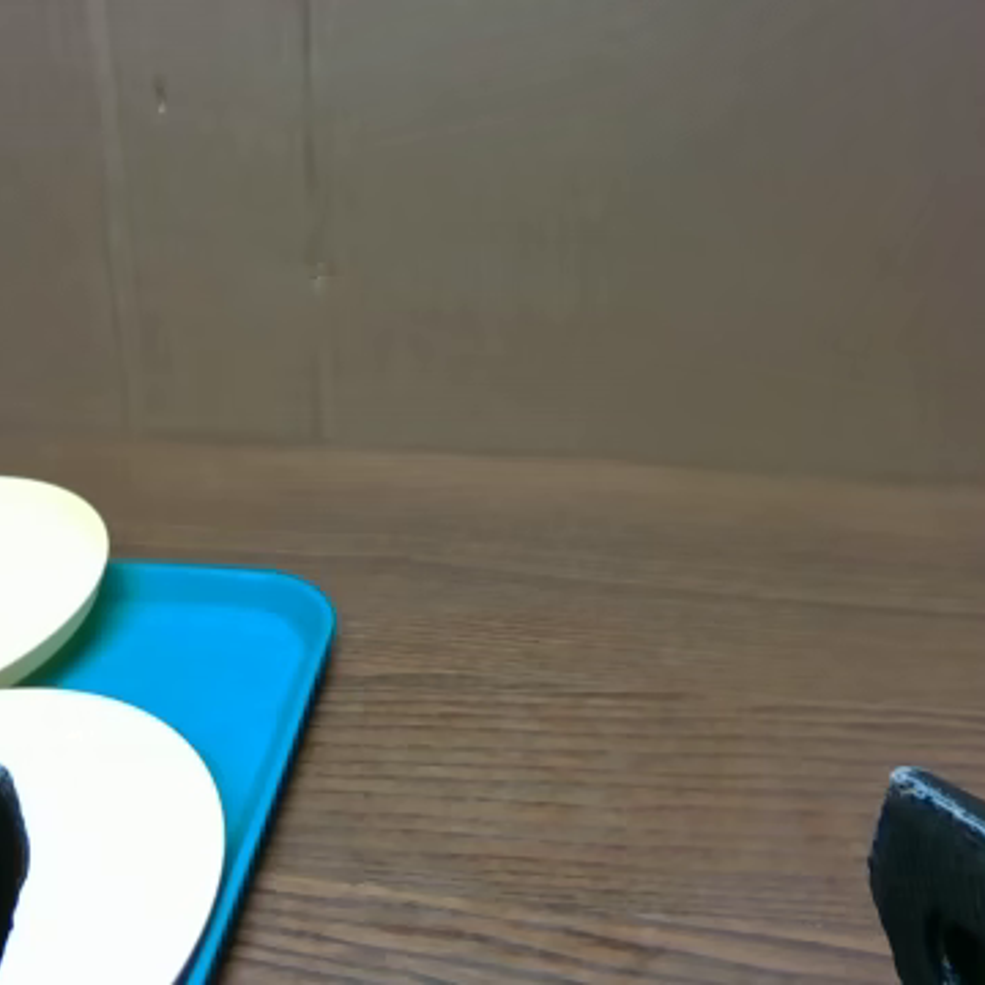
To keep the part of the white plate at pixel x=113, y=822 in view, which half of the photo should you cover, the right or left?
right
A vertical line starts at the photo's centre and slides sideways. To cross the tray at pixel x=247, y=644 before reaching a side edge, which way should it slide, right or left?
left
